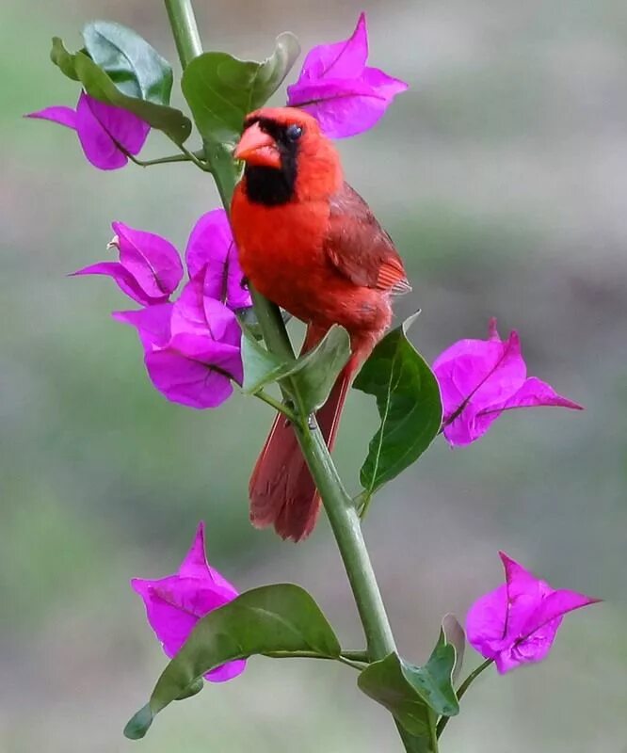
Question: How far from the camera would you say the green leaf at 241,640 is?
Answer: 70.3 cm

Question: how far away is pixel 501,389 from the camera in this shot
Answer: 77.0 cm

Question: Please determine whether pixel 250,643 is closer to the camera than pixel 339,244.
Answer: yes

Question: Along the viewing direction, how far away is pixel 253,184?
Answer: 83.9 cm

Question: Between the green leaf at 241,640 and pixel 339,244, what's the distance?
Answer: 25.8 cm

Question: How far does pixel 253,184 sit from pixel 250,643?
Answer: 25.6 cm

